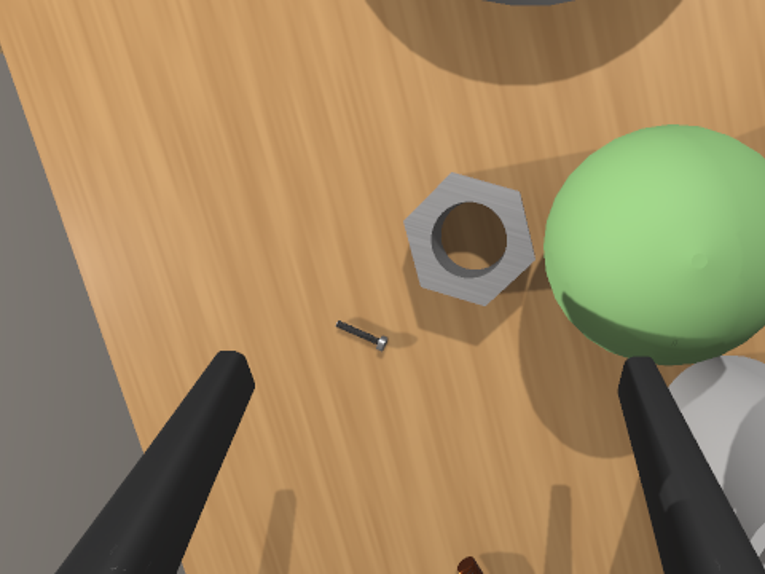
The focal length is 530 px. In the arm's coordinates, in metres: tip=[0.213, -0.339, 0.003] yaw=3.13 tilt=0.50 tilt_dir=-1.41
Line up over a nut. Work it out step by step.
Nut: at (435, 255)
Going straight down, the gripper lands at: (466, 310)
Gap right in the picture ≈ -0.008 m
Gap up in the picture ≈ 0.023 m
Picture right, in the arm's axes = (cos(yaw), sin(yaw)) = (cos(3.13), sin(3.13)) = (-1.000, 0.012)
Picture up, in the arm's axes = (-sin(yaw), cos(yaw)) = (-0.012, -1.000)
Move = gap right · picture right + gap up · picture up = -0.008 · (-1.000, 0.012) + 0.023 · (-0.012, -1.000) = (0.008, -0.023) m
Goal = tip + move = (0.213, -0.339) + (0.008, -0.023) = (0.221, -0.362) m
Length of the move = √(0.008² + (-0.023)²) = 0.024 m
Lined up to begin with (within 0.02 m)? 0.024 ≥ 0.02, so no
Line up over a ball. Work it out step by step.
Ball: at (671, 244)
Going straight down, the gripper lands at: (466, 310)
Gap right in the picture ≈ 0.054 m
Gap up in the picture ≈ 0.032 m
Picture right, in the arm's axes = (cos(yaw), sin(yaw)) = (cos(3.13), sin(3.13)) = (-1.000, 0.012)
Picture up, in the arm's axes = (-sin(yaw), cos(yaw)) = (-0.012, -1.000)
Move = gap right · picture right + gap up · picture up = 0.054 · (-1.000, 0.012) + 0.032 · (-0.012, -1.000) = (-0.054, -0.031) m
Goal = tip + move = (0.213, -0.339) + (-0.054, -0.031) = (0.159, -0.370) m
Length of the move = √((-0.054)² + (-0.031)²) = 0.062 m
Lined up to begin with (within 0.02 m)? 0.062 ≥ 0.02, so no
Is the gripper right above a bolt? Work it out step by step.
Bolt: at (364, 335)
Going straight down, the gripper lands at: (466, 310)
Gap right in the picture ≈ -0.038 m
Gap up in the picture ≈ -0.009 m
Picture right, in the arm's axes = (cos(yaw), sin(yaw)) = (cos(3.13), sin(3.13)) = (-1.000, 0.012)
Picture up, in the arm's axes = (-sin(yaw), cos(yaw)) = (-0.012, -1.000)
Move = gap right · picture right + gap up · picture up = -0.038 · (-1.000, 0.012) + (-0.009) · (-0.012, -1.000) = (0.038, 0.009) m
Goal = tip + move = (0.213, -0.339) + (0.038, 0.009) = (0.251, -0.330) m
Length of the move = √(0.038² + 0.009²) = 0.039 m
Lined up (within 0.02 m)? 0.039 ≥ 0.02, so no
